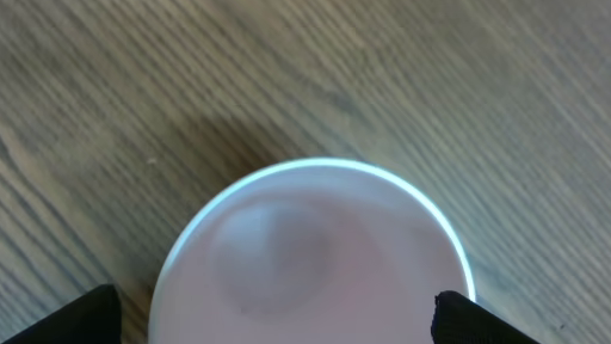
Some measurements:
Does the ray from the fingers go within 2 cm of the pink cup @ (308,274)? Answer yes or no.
No.

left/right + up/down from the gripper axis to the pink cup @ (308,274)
1.2 cm to the right / 4.2 cm down.

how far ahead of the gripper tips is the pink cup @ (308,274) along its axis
About 5.9 cm.

